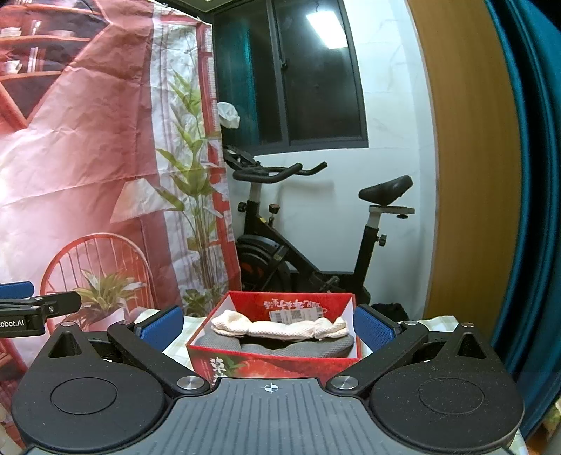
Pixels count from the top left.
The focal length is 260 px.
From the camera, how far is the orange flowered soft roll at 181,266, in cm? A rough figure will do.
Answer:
I can't tell, because I don't see any orange flowered soft roll.
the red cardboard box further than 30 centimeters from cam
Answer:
yep
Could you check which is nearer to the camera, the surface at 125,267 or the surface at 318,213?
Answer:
the surface at 125,267
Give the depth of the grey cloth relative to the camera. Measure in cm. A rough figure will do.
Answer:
44 centimeters
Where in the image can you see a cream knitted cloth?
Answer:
281,328
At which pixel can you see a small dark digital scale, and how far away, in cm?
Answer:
I'd need a view that shows the small dark digital scale, and this one doesn't.
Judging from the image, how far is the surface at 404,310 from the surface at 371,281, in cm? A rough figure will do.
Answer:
28 centimeters
